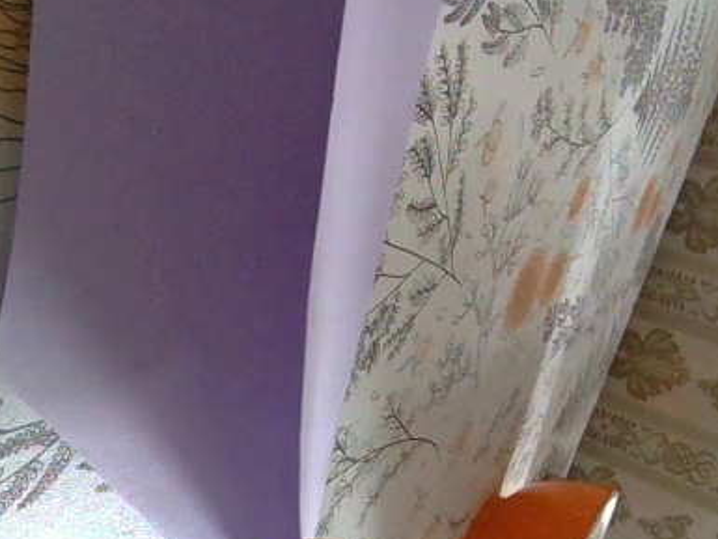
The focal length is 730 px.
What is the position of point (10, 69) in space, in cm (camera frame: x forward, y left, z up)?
(8.4, 4.2, 2.4)

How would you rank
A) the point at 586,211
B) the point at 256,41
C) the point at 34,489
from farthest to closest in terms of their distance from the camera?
the point at 586,211
the point at 34,489
the point at 256,41

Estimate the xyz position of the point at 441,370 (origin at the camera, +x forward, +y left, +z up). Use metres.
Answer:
(0.259, -0.028, -0.036)

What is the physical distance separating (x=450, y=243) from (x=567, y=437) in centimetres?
40.7

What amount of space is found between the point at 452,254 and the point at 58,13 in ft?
0.530

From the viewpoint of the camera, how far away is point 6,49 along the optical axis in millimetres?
83

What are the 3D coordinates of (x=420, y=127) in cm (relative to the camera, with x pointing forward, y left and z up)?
(18.2, -1.5, 3.4)

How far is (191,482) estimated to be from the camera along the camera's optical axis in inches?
3.90

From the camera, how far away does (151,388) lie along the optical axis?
9.4cm

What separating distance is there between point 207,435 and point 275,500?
0.042 feet

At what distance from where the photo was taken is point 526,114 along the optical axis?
244 millimetres

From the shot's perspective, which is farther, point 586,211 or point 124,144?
point 586,211

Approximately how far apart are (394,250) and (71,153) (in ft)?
0.376

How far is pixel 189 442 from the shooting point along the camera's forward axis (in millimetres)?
96

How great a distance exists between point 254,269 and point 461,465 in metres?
0.263

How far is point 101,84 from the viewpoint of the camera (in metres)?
0.084

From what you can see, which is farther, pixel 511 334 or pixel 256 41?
pixel 511 334

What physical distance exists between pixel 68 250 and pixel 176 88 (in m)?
0.025

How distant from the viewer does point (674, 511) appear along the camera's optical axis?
2.151 feet

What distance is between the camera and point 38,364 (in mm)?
96

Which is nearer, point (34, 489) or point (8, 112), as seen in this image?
point (8, 112)

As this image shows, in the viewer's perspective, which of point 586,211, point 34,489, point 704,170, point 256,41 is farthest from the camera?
point 704,170

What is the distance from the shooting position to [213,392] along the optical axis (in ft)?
0.305
